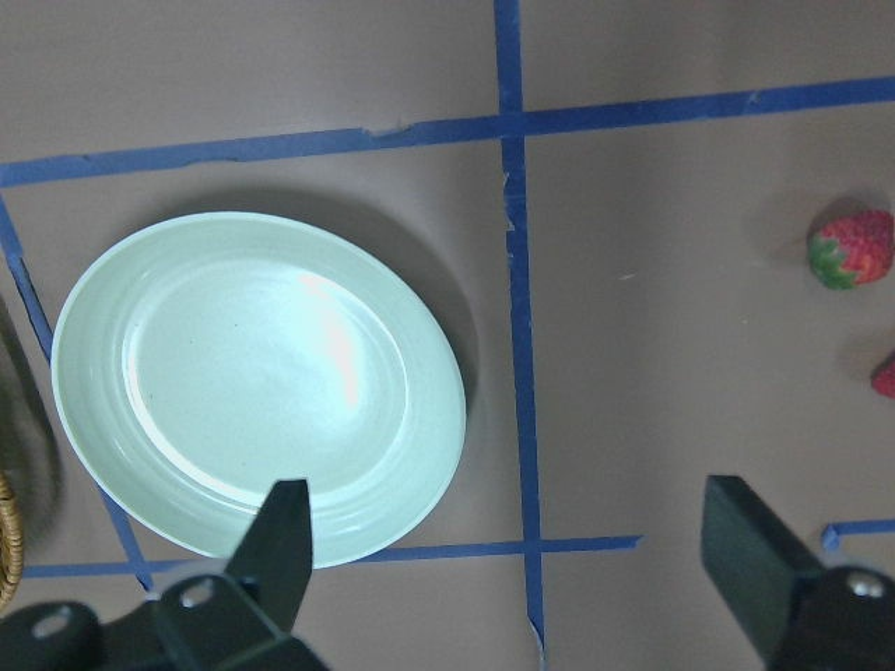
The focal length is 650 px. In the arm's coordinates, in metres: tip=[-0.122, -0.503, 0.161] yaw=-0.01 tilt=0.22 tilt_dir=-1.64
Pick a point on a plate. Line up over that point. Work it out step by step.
Plate: at (238, 350)
Going straight down, the gripper lands at: (493, 273)
Error right in the image ≈ -0.125 m
Error up in the image ≈ -0.035 m
Image right, in the arm's axes = (cos(yaw), sin(yaw)) = (cos(-0.01), sin(-0.01)) = (1.000, -0.010)
Image up, in the arm's axes = (-sin(yaw), cos(yaw)) = (0.010, 1.000)
Move = error right × image right + error up × image up = -0.125 × (1.000, -0.010) + (-0.035) × (0.010, 1.000) = (-0.125, -0.034) m
New position = tip + move = (-0.122, -0.503) + (-0.125, -0.034) = (-0.247, -0.537) m
Length of the move = √((-0.125)² + (-0.034)²) = 0.130 m
Lined up to begin with (within 0.02 m)? 0.130 ≥ 0.02, so no
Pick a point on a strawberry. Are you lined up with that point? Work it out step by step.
Strawberry: at (849, 252)
Going straight down, the gripper lands at: (493, 273)
Error right in the image ≈ 0.148 m
Error up in the image ≈ 0.016 m
Image right, in the arm's axes = (cos(yaw), sin(yaw)) = (cos(-0.01), sin(-0.01)) = (1.000, -0.010)
Image up, in the arm's axes = (-sin(yaw), cos(yaw)) = (0.010, 1.000)
Move = error right × image right + error up × image up = 0.148 × (1.000, -0.010) + 0.016 × (0.010, 1.000) = (0.148, 0.015) m
New position = tip + move = (-0.122, -0.503) + (0.148, 0.015) = (0.026, -0.488) m
Length of the move = √(0.148² + 0.015²) = 0.149 m
Lined up (within 0.02 m)? 0.149 ≥ 0.02, so no
